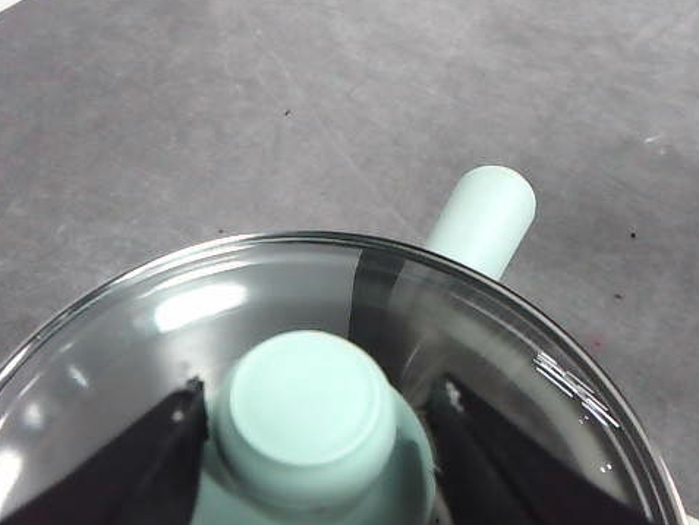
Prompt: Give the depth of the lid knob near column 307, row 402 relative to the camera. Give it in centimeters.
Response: 11.2

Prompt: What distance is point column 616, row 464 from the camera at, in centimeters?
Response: 15.6

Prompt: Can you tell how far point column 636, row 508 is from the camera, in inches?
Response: 5.9

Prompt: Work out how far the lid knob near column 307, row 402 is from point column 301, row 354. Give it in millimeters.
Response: 9

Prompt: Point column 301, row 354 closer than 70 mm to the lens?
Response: no

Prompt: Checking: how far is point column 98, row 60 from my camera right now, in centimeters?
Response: 50.6

